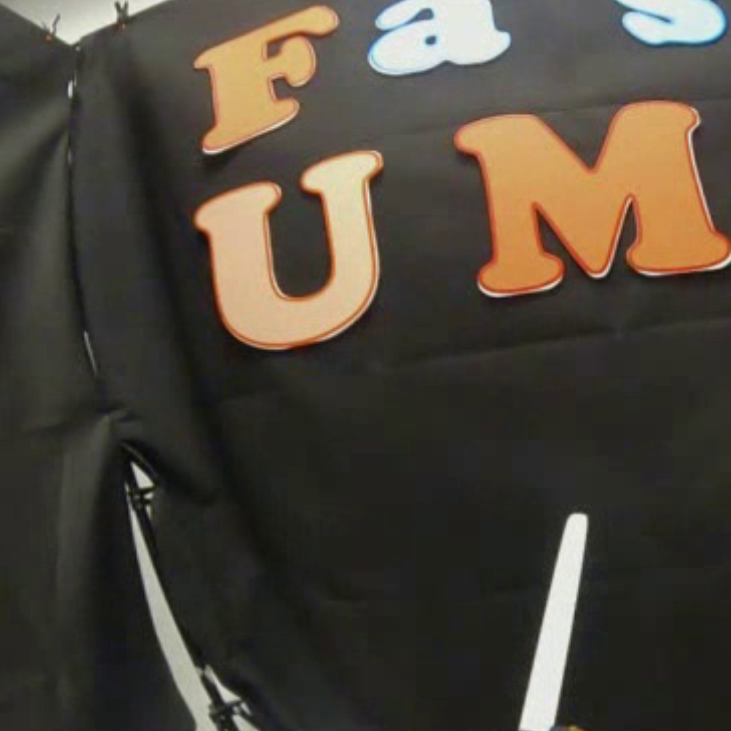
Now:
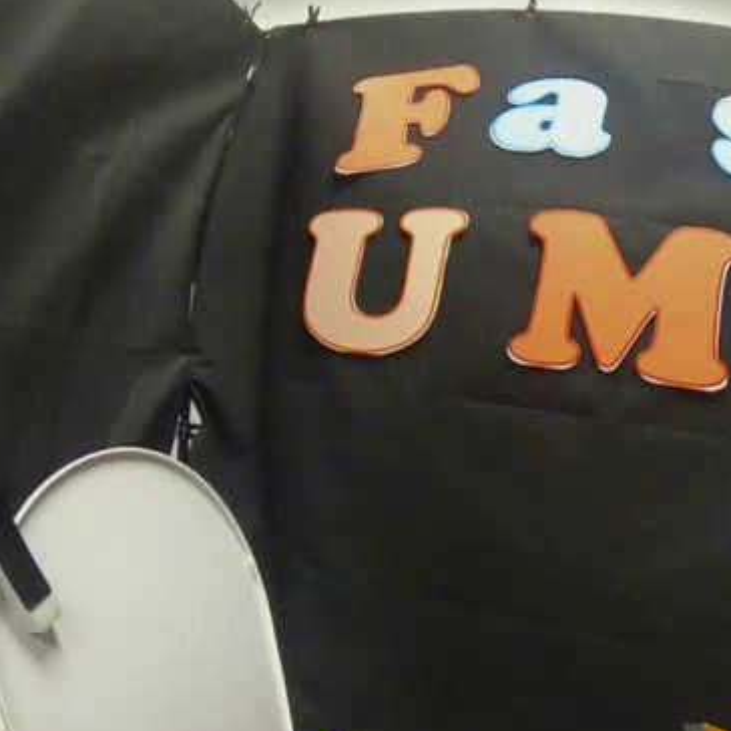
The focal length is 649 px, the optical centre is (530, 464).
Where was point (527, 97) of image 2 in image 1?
[398, 19]
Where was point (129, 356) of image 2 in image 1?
[41, 438]
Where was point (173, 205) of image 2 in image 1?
[34, 244]
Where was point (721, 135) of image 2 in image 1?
[628, 9]
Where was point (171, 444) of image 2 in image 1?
[129, 520]
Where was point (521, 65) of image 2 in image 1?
out of view
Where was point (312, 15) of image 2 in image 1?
[121, 11]
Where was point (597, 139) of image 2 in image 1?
[494, 40]
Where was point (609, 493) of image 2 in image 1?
[651, 414]
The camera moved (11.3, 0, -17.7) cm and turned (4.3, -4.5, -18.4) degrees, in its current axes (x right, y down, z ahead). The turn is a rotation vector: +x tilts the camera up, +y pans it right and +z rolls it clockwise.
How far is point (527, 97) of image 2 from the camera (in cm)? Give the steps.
Match in image 1: (398, 19)
Lens distortion: too large to triangulate
Estimated depth ≈ 106.7 cm
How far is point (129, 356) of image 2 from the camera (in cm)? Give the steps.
Match in image 1: (41, 438)
Lens distortion: too large to triangulate
Estimated depth ≈ 106.8 cm
